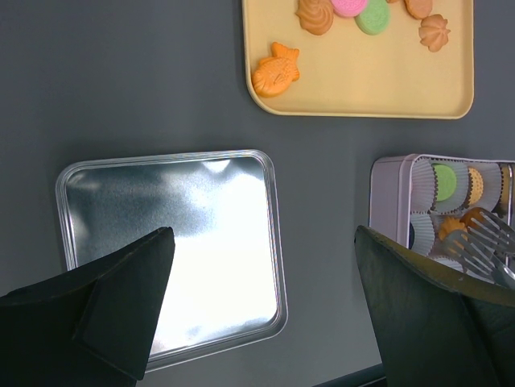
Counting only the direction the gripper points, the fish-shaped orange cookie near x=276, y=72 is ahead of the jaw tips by 194 mm.
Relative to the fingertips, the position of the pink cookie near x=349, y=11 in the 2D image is higher.
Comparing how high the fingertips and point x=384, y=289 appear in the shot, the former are higher.
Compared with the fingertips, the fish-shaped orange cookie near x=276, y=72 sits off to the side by 11 mm right.
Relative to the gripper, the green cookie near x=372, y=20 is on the right.
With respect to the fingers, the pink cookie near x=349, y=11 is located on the right.
